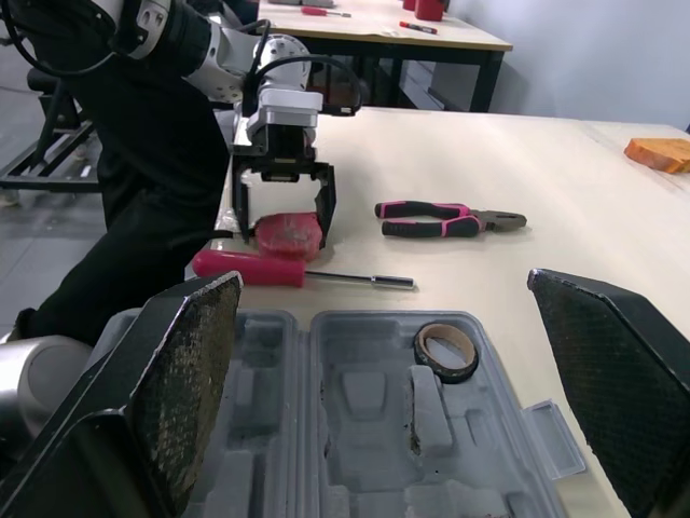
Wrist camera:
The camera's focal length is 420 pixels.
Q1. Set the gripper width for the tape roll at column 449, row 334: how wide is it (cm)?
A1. 4

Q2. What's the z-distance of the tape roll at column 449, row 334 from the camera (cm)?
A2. 29

